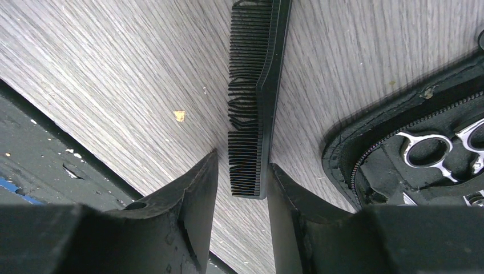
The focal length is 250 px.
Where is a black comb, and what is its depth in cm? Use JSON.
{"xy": [259, 16], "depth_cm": 10.0}
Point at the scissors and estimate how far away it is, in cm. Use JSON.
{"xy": [464, 133], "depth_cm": 12.6}
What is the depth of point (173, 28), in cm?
10.3
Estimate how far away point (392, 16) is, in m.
0.101
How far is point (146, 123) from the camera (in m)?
0.134
